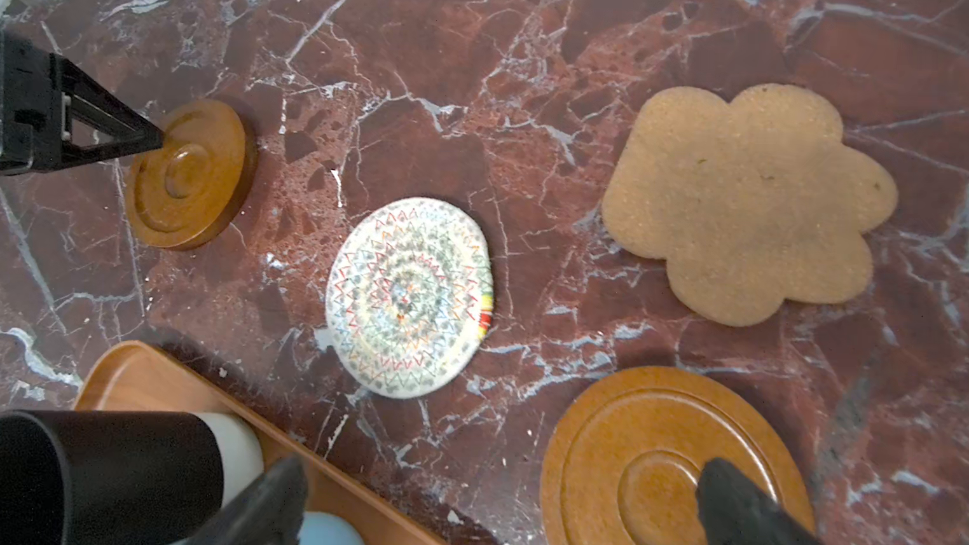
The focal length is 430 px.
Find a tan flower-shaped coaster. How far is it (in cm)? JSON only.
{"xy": [742, 194], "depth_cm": 21.2}
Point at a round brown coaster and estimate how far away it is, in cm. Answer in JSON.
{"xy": [657, 420], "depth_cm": 19.5}
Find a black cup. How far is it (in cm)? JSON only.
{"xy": [38, 521], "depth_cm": 20.2}
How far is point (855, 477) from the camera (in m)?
0.18
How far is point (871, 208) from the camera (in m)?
0.19
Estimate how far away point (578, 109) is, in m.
0.25
